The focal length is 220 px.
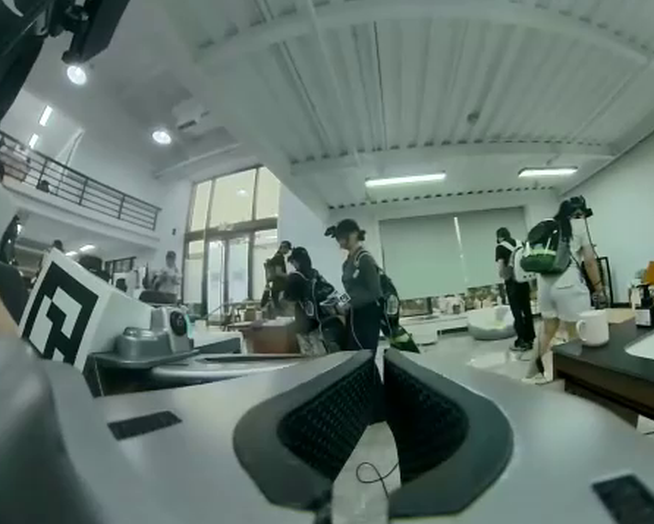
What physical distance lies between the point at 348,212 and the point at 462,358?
12.083ft

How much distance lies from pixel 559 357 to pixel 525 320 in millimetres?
2460

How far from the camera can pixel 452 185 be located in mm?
3718

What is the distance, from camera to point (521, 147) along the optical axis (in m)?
2.13

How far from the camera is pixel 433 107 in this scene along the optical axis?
1.89m

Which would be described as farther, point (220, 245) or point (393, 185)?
point (220, 245)

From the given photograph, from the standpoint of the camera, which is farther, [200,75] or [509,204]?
[509,204]

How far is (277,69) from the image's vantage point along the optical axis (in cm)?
159.1

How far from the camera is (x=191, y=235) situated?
6030 millimetres

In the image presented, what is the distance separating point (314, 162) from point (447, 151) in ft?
6.25

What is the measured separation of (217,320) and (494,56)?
22.041ft

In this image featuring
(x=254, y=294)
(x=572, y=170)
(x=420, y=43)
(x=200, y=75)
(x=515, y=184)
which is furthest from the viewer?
(x=254, y=294)

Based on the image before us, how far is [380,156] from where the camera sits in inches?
109.55

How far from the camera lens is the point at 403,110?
1.99 m

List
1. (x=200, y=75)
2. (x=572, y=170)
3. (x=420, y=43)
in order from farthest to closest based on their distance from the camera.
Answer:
(x=572, y=170)
(x=200, y=75)
(x=420, y=43)

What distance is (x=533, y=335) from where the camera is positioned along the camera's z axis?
1986 mm

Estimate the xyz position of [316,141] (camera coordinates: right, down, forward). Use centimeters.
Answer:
(-18.8, -152.4, 263.3)

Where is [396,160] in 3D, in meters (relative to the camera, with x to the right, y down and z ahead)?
(0.912, -1.388, 2.724)

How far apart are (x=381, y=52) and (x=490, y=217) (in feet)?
13.93

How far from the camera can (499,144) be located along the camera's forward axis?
223.8cm

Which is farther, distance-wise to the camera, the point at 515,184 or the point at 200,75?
the point at 515,184

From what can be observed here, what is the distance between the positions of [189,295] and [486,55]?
7459 mm

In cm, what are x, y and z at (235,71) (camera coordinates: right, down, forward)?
(-90.2, -163.8, 156.8)
